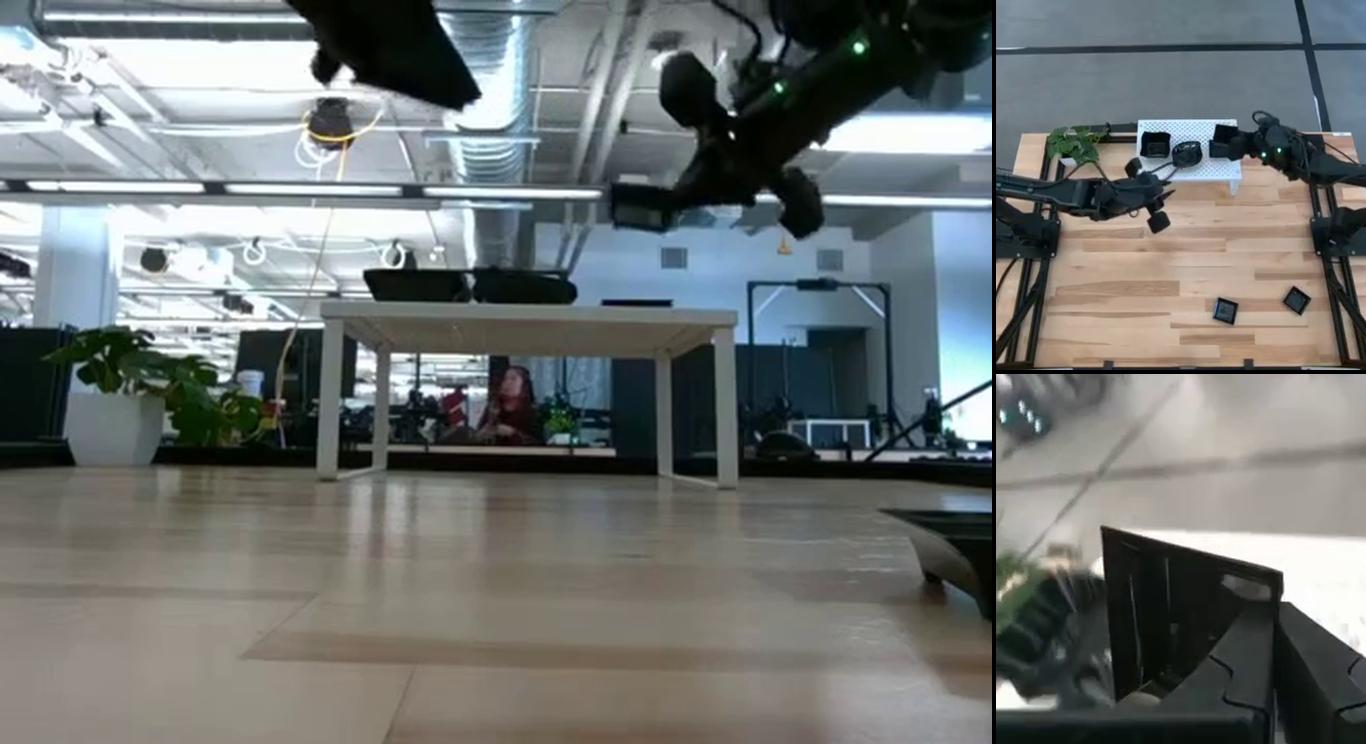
- How far does the camera sit from the square black plate at (1182, 615)?
(A) 216 millimeters (B) 136 millimeters (C) 85 millimeters
- B
- From the camera's point of view, is the surface at (1153, 400) or the surface at (1034, 423) farther away?
(A) the surface at (1153, 400) (B) the surface at (1034, 423)
- B
- Which object lies further away from the lens, the surface at (1067, 487) or the surface at (1181, 588)?
(A) the surface at (1067, 487) (B) the surface at (1181, 588)
- A
